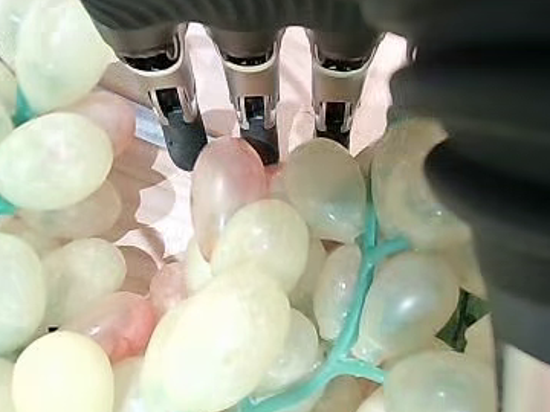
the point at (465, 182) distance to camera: 58 millimetres
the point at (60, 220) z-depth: 148 millimetres
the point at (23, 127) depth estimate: 136 millimetres
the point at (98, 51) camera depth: 142 millimetres
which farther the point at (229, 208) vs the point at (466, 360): the point at (229, 208)
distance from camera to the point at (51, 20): 138 millimetres
